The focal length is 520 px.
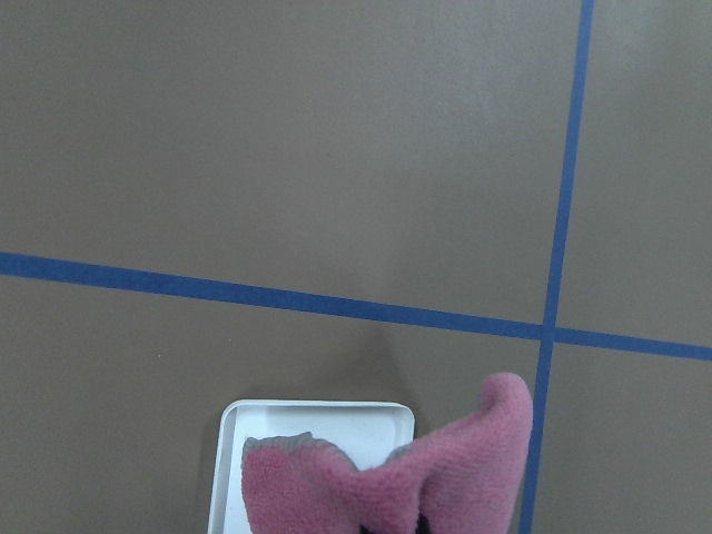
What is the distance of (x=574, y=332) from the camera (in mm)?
384

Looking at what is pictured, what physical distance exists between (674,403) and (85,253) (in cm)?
45.3

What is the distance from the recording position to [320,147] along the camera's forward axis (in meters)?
0.30

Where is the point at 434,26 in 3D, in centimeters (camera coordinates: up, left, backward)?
(15.6, -5.0, -33.1)

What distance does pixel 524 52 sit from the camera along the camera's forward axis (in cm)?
36.1

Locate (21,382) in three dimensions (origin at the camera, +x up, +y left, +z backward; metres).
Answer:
(-0.053, 0.158, -0.244)

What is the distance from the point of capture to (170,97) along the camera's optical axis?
268 millimetres

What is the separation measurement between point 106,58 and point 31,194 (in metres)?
0.08

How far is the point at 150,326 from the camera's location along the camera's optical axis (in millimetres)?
266

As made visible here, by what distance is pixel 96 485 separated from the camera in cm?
25.8

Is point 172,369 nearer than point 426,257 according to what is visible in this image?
Yes

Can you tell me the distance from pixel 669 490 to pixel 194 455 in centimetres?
39.2

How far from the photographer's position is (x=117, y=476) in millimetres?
261

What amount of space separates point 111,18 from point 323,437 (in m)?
0.25

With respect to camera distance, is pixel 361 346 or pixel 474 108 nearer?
pixel 361 346

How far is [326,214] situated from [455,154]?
3.92 inches

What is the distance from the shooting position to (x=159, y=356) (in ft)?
0.88

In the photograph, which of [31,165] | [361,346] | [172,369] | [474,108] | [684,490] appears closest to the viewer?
[31,165]

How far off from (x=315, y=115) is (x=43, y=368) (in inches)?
7.62

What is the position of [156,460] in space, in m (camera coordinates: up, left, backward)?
(-0.099, 0.104, -0.269)

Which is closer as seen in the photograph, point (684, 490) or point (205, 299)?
point (205, 299)

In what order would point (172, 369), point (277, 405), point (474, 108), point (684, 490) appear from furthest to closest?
point (684, 490) → point (474, 108) → point (277, 405) → point (172, 369)

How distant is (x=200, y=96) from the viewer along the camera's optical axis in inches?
10.80
